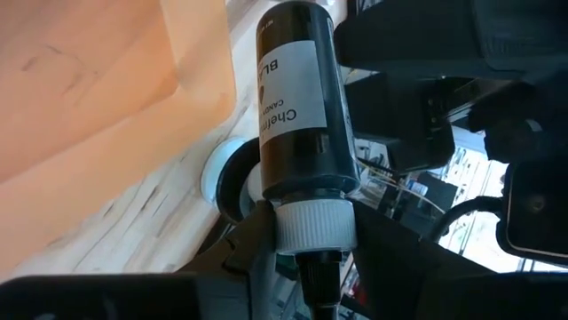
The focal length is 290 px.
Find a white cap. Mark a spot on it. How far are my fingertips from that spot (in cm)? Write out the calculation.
Where the fingertips would meet: at (313, 212), depth ≈ 10.9 cm
White cap: at (314, 221), depth ≈ 9.2 cm
Forward = object depth − fingertip depth = 9.2 − 10.9 = -1.7 cm
Right of the fingertips ≈ -0.1 cm
Down from the fingertips ≈ 0.0 cm
Total distance = √(forward² + right² + down²) = √((-1.7)² + (-0.1)² + 0.0²) = 1.7 cm
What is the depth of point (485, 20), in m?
0.079
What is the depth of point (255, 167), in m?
0.331
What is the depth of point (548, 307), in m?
0.036
